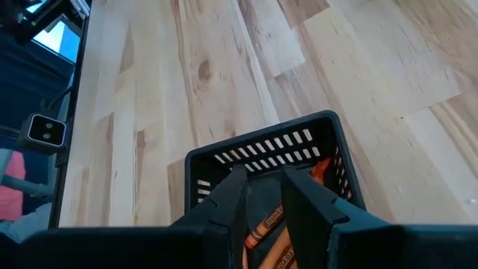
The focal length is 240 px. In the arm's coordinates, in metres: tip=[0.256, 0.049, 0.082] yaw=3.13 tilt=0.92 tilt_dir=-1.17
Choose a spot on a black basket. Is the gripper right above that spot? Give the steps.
Black basket: pixel (296, 143)
Going straight down, the gripper lands at: (314, 207)
Gap right in the image ~ 0.001 m
Gap up in the image ~ 0.039 m
Image right, in the arm's axes = (cos(yaw), sin(yaw)) = (cos(3.13), sin(3.13)) = (-1.000, 0.012)
Image up, in the arm's axes = (-sin(yaw), cos(yaw)) = (-0.012, -1.000)
Move = gap right * image right + gap up * image up = 0.001 * (-1.000, 0.012) + 0.039 * (-0.012, -1.000) = (-0.001, -0.039) m
Goal = tip + move = (0.256, 0.049) + (-0.001, -0.039) = (0.255, 0.010) m
Distance to move = sqrt((-0.001)**2 + (-0.039)**2) = 0.039 m
Lined up (within 0.02 m)? 0.039 >= 0.02, so no
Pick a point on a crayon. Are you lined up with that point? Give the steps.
Crayon: pixel (274, 217)
Going straight down, the gripper lands at: (314, 207)
Gap right in the image ~ -0.028 m
Gap up in the image ~ -0.007 m
Image right, in the arm's axes = (cos(yaw), sin(yaw)) = (cos(3.13), sin(3.13)) = (-1.000, 0.012)
Image up, in the arm's axes = (-sin(yaw), cos(yaw)) = (-0.012, -1.000)
Move = gap right * image right + gap up * image up = -0.028 * (-1.000, 0.012) + (-0.007) * (-0.012, -1.000) = (0.028, 0.007) m
Goal = tip + move = (0.256, 0.049) + (0.028, 0.007) = (0.284, 0.056) m
Distance to move = sqrt(0.028**2 + 0.007**2) = 0.029 m
Lined up (within 0.02 m)? 0.029 >= 0.02, so no
